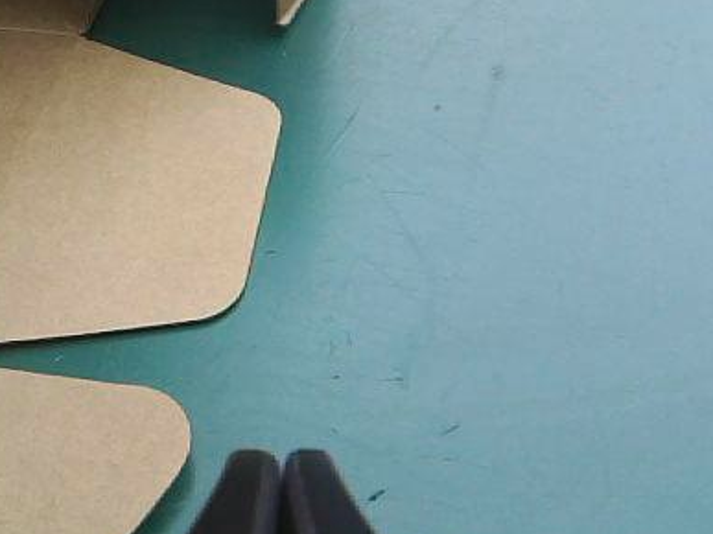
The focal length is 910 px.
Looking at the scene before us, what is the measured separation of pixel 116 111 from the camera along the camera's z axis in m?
0.370

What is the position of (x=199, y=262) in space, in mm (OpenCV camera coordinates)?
(-56, -2, 319)

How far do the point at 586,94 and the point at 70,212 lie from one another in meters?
0.221

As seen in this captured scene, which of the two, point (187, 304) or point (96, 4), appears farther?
point (96, 4)

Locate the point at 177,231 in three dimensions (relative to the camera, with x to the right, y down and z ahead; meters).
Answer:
(-0.065, -0.013, 0.329)

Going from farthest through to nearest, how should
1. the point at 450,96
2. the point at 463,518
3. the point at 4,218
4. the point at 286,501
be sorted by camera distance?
1. the point at 450,96
2. the point at 4,218
3. the point at 463,518
4. the point at 286,501

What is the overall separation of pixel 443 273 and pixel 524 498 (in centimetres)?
8.8

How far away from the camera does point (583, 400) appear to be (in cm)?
29.6

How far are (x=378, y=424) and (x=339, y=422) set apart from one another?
1.2 centimetres

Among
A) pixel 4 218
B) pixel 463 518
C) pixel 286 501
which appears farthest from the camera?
pixel 4 218

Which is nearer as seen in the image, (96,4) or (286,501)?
(286,501)

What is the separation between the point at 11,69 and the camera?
1.256 ft

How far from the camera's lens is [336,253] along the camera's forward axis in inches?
12.99

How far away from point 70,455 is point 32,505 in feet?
0.059

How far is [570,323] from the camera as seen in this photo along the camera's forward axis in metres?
0.316

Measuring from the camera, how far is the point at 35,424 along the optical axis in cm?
27.0

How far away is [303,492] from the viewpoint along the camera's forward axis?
10.4 cm

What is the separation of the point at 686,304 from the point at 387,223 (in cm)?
10.6

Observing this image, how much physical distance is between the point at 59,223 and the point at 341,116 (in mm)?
126

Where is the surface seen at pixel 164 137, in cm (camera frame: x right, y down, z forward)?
(-7.7, -5.3, 36.3)

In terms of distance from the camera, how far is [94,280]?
1.015ft

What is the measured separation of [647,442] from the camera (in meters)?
0.287

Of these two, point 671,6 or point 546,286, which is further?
point 671,6
